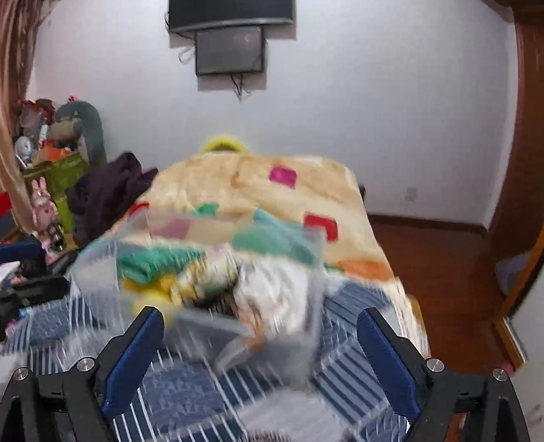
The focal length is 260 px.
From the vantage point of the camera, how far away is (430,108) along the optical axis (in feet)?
4.425

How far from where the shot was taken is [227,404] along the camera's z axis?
0.590 ft

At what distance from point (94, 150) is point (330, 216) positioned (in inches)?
63.80

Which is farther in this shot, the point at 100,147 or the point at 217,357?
the point at 100,147

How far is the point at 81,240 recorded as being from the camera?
2.507 ft

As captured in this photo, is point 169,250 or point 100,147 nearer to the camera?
point 169,250

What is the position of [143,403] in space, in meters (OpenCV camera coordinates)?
(-0.113, 0.160, 0.168)

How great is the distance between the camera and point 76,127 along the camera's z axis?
1.289 metres

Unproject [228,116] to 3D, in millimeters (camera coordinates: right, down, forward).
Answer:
(-255, -638, 1472)

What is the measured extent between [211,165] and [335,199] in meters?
0.412

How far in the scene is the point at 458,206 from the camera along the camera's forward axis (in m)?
1.660

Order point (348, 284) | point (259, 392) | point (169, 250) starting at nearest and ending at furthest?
point (259, 392) < point (169, 250) < point (348, 284)

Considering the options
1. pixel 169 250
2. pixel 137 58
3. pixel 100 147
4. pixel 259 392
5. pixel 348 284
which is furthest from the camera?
pixel 100 147

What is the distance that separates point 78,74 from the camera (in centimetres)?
126.2

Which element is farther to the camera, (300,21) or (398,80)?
(398,80)

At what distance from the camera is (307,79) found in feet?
4.410

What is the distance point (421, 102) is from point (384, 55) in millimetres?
376

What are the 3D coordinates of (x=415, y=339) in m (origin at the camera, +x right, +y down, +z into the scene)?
(0.170, 0.133, 0.246)

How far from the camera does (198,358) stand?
8.62 inches

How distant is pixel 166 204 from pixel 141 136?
3.701 feet

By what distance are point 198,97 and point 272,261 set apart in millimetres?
1464

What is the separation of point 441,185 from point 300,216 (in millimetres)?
1527

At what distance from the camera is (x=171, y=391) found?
7.24 inches
